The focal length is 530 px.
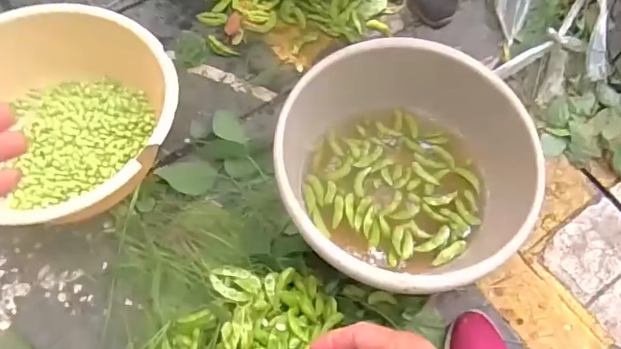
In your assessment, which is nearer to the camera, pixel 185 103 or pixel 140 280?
pixel 140 280

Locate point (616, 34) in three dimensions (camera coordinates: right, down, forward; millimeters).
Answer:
(556, -254, 962)

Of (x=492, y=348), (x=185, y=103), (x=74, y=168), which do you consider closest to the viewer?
(x=492, y=348)

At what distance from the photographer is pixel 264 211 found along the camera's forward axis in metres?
0.77

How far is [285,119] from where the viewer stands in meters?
0.69

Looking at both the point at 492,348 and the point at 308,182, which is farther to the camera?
the point at 308,182

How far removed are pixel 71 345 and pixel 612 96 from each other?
921 millimetres

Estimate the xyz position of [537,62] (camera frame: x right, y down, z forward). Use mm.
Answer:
(395, -195, 923)

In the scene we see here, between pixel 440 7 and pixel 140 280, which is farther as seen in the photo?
pixel 440 7

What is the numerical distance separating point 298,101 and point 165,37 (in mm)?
353

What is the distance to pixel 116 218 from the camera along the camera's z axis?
75.2 cm

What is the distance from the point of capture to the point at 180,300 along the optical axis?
2.291ft

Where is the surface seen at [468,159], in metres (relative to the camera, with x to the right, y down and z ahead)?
(0.233, -0.023, 0.780)

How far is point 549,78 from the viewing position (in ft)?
2.92

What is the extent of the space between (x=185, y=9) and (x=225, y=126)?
28.2cm

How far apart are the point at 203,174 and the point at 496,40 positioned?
56.9 centimetres

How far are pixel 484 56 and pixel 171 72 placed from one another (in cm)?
54.8

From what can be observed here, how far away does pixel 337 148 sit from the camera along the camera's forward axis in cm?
79.6

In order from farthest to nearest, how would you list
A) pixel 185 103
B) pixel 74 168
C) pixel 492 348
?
pixel 185 103 → pixel 74 168 → pixel 492 348

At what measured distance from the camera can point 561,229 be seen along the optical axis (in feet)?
2.65

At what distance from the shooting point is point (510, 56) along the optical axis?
919 mm

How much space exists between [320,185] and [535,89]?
0.42 metres

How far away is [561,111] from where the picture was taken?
873mm
